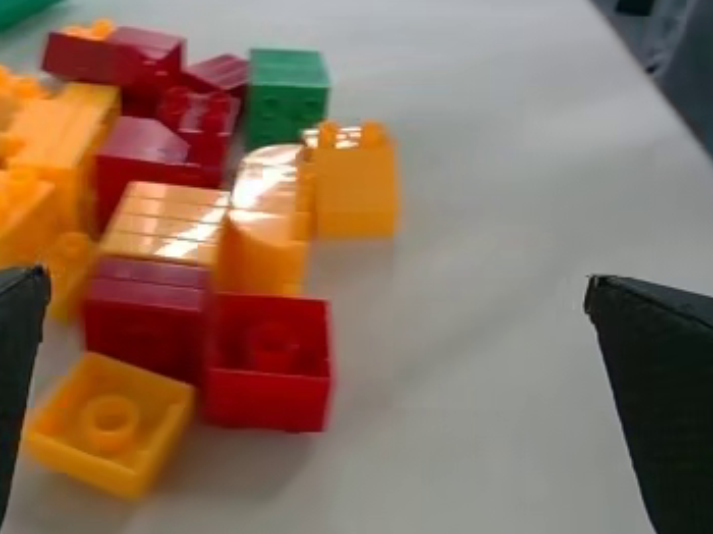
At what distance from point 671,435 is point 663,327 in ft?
0.037

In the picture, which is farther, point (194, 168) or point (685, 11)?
point (685, 11)

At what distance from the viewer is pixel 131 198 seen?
23.1 centimetres

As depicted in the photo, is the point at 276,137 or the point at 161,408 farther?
the point at 276,137

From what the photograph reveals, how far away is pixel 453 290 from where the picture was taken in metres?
0.270

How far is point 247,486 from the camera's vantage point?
19.3 cm

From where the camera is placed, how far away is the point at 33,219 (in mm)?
220

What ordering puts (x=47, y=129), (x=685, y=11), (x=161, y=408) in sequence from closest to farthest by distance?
1. (x=161, y=408)
2. (x=47, y=129)
3. (x=685, y=11)

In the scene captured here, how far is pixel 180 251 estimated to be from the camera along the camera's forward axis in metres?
0.211

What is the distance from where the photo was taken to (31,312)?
3.66 inches

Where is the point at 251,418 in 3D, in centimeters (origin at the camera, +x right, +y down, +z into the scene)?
(-2.6, 3.7, 19.8)

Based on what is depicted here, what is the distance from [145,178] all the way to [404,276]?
0.092 metres

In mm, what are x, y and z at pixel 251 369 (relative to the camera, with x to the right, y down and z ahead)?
(-26, 26, 200)

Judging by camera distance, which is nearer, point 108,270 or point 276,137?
point 108,270

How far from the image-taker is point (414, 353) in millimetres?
243

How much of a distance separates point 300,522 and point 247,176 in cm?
11.0

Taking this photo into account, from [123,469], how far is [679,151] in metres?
0.305

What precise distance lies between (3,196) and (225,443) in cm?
9.4

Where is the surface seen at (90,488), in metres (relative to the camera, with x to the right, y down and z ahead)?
(-0.063, 0.052, 0.184)

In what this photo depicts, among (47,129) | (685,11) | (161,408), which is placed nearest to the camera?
(161,408)

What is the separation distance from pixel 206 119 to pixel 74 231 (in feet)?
0.227

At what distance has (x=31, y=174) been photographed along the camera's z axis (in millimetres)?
226

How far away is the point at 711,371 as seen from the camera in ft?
0.263
